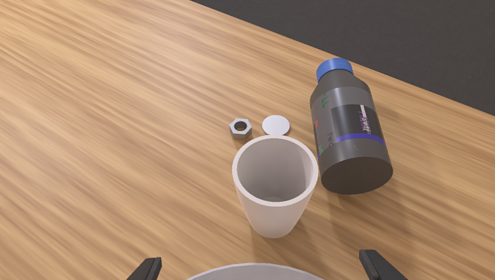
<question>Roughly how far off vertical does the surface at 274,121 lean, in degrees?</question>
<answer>90</answer>
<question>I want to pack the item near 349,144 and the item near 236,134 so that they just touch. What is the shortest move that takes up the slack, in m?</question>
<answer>0.048</answer>
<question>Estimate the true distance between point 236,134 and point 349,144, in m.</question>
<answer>0.096</answer>
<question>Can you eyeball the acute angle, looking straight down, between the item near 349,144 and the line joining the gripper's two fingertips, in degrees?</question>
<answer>89</answer>
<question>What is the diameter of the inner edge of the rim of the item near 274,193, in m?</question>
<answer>0.044</answer>
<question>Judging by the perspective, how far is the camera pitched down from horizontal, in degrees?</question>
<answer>52</answer>
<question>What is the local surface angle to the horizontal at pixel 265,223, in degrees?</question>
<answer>82</answer>
